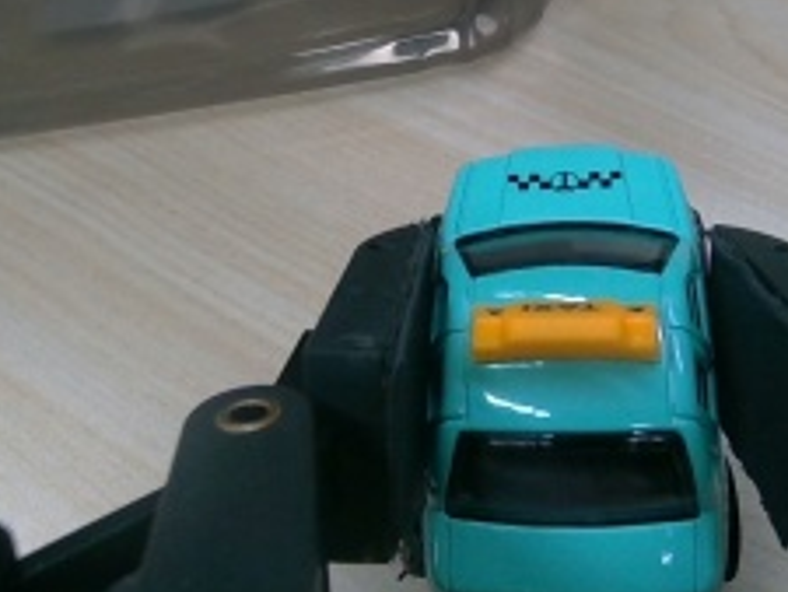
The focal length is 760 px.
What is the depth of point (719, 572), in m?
0.077
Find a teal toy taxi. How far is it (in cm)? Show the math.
Position in the image: (583, 523)
Opposite edges: (439, 387), (712, 387)
Apparent span = 712 - 439 = 273 px
Real span: about 3.0 cm
Depth = focal length * real span / apparent span = 760 * 3.0 / 273 = 8.4 cm
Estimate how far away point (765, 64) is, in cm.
17.0
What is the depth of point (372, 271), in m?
0.087
